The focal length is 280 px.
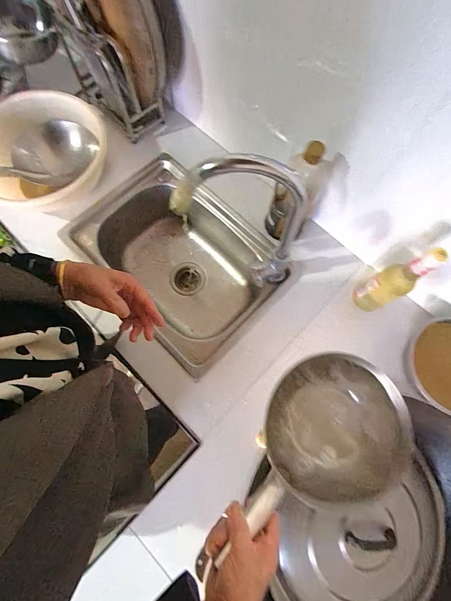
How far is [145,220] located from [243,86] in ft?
1.737

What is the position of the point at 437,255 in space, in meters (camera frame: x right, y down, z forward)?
(0.345, -0.073, 0.463)

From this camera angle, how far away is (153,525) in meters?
0.558

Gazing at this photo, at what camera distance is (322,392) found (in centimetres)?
46.3

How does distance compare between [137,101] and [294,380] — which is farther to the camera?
[137,101]

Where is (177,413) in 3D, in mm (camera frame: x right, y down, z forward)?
(-104, 243, 610)

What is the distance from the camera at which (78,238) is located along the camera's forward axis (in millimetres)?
732

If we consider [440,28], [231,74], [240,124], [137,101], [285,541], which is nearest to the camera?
[440,28]

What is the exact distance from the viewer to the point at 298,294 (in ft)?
2.293

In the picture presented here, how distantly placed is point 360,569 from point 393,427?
14.48 inches

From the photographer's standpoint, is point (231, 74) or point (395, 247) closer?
point (395, 247)

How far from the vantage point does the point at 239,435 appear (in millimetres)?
604

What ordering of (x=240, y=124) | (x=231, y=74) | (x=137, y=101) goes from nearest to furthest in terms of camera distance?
(x=137, y=101) < (x=231, y=74) < (x=240, y=124)

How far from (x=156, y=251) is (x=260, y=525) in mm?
763

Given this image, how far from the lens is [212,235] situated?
34.21 inches

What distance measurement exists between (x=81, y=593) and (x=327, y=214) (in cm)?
95.6

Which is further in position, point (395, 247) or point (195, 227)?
point (195, 227)

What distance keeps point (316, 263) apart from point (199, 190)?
35.8cm

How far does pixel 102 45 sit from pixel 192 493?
1.002 meters

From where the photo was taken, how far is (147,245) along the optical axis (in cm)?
91.8

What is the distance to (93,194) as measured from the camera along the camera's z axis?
77.5cm

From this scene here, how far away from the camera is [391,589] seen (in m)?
0.587

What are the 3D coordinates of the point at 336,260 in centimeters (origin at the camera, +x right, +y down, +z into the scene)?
(28.3, -10.1, 71.9)
